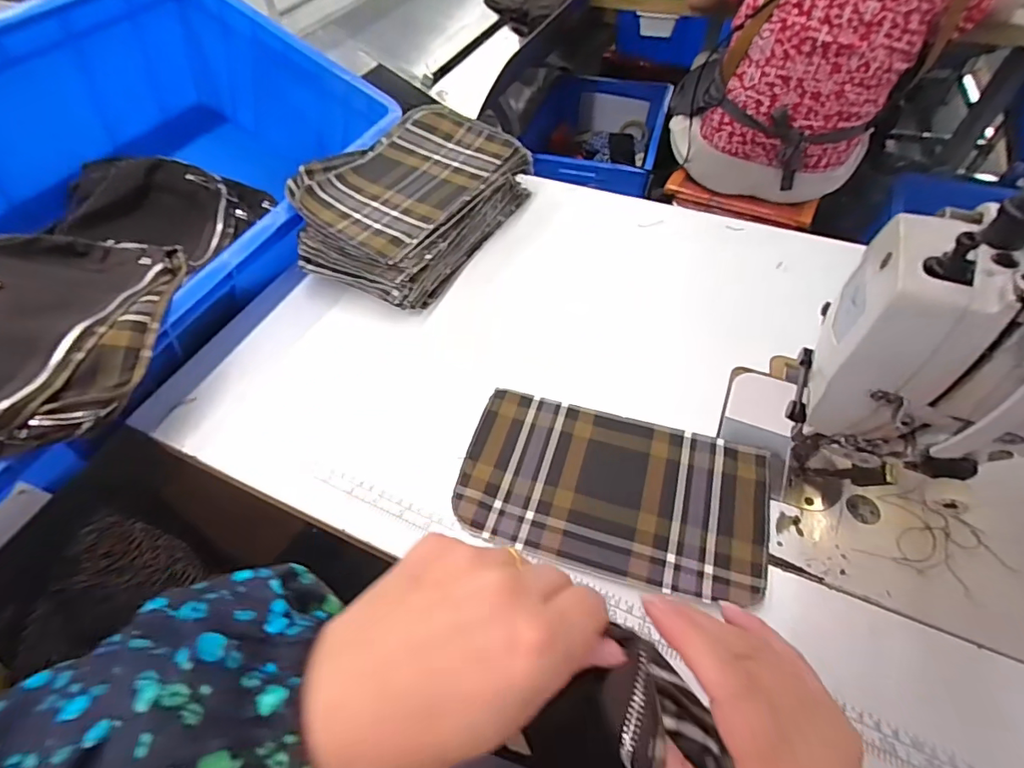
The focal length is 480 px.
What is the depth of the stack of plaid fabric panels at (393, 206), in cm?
59.1
